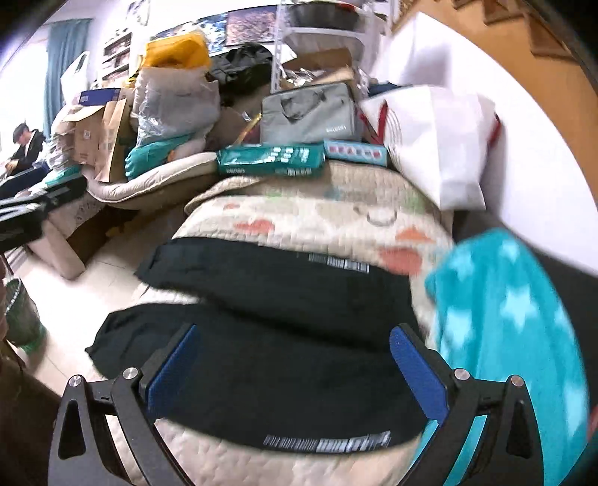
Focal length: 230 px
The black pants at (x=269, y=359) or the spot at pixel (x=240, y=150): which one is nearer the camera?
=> the black pants at (x=269, y=359)
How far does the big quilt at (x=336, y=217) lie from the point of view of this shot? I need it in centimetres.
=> about 57.1 centimetres
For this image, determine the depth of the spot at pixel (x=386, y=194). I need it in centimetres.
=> about 65.0 centimetres
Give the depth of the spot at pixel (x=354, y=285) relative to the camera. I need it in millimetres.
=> about 381 millimetres
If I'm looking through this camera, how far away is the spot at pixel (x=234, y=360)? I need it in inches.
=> about 10.5 inches
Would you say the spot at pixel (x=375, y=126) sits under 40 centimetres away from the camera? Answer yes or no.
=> no
